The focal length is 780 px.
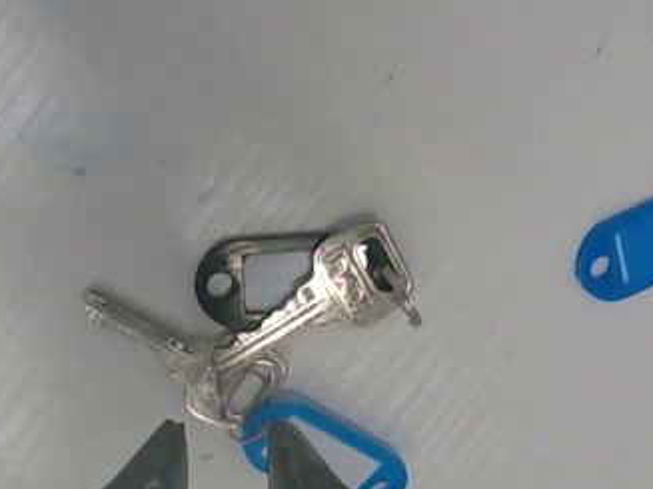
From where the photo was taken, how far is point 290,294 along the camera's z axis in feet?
0.609

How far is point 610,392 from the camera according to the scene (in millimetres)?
221

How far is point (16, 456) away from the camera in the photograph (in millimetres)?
177

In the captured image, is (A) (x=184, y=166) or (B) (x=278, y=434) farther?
(A) (x=184, y=166)

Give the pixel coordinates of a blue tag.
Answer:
(334, 448)

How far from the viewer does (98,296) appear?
0.572 feet

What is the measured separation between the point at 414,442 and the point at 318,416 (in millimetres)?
30

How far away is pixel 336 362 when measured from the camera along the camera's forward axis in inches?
7.69

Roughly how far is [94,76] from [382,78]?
0.208 ft

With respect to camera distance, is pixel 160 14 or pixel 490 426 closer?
pixel 160 14

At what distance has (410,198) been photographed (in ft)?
0.627

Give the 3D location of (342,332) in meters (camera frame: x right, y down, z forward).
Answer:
(0.004, 0.022, 0.194)

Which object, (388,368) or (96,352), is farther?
(388,368)

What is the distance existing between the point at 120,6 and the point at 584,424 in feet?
0.529

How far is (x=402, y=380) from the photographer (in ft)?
0.661

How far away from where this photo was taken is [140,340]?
180 mm

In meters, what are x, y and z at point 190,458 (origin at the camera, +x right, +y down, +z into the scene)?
(-0.034, 0.054, 0.190)

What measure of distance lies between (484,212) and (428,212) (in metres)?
0.014

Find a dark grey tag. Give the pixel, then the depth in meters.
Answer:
(248, 274), 0.183 meters
